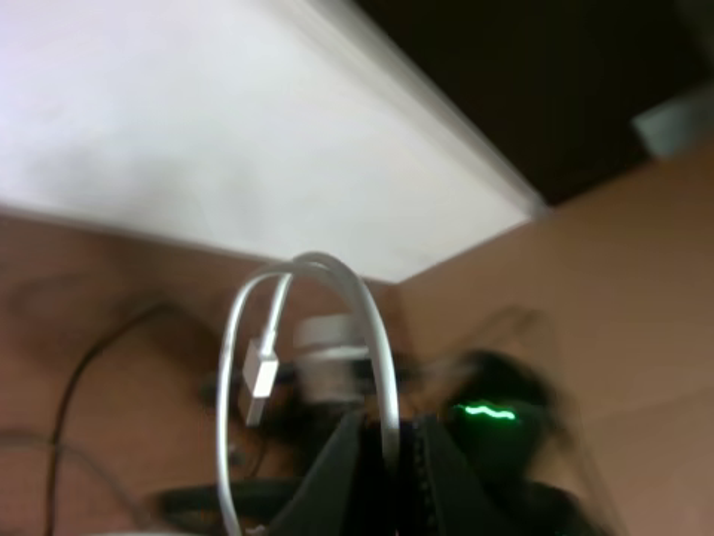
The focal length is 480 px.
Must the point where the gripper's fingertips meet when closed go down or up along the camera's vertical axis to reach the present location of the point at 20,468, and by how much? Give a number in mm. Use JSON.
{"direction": "down", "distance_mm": 140}

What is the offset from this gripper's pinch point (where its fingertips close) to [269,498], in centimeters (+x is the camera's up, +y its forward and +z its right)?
(-8.2, 15.1, -4.9)

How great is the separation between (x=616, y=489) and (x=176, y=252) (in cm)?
85.0

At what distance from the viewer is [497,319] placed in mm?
1010

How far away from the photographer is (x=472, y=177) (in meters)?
0.741

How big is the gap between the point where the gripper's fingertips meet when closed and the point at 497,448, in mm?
206

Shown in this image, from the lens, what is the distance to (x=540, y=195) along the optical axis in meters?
0.985

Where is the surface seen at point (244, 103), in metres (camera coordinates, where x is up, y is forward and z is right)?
(0.156, 0.466, -0.106)

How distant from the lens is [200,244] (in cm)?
71.5

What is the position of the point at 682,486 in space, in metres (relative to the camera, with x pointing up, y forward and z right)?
(-0.375, 0.783, 0.558)

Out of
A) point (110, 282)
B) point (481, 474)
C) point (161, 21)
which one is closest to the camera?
point (481, 474)

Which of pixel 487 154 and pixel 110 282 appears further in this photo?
pixel 487 154

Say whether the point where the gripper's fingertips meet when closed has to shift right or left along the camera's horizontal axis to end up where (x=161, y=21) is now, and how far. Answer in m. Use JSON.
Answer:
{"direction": "left", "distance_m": 0.149}

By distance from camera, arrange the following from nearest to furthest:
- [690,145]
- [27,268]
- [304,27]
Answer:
[304,27]
[27,268]
[690,145]

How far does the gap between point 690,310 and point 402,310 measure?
1.935 ft

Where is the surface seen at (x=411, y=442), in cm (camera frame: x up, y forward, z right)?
(-3.1, 8.6, 1.0)

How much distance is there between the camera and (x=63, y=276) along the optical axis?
1.759 feet

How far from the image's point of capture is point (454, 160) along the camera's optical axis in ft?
2.220

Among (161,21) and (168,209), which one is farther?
(168,209)

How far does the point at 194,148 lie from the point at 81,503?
0.355 meters

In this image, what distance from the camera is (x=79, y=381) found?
1.656 feet

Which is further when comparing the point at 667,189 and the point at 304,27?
the point at 667,189

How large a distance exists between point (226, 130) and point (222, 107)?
34mm

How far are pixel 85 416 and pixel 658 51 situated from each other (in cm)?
95.1

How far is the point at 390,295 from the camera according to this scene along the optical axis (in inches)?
44.70

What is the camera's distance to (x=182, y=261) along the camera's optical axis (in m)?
0.677

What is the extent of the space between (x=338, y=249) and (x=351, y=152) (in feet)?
0.990
